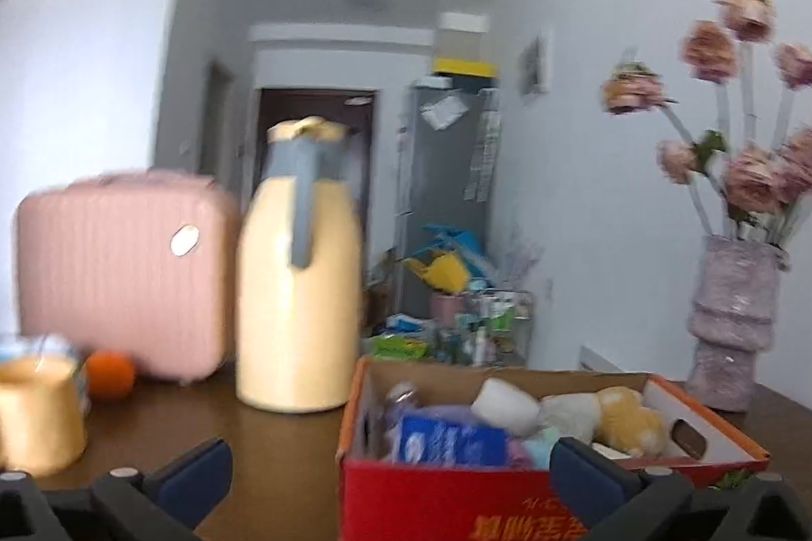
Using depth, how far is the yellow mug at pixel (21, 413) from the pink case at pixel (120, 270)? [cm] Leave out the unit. 24.8
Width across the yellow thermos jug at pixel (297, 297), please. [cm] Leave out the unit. 13.3
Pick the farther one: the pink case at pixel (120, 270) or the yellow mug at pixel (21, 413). pink case
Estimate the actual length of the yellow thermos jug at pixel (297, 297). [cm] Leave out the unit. 30.6
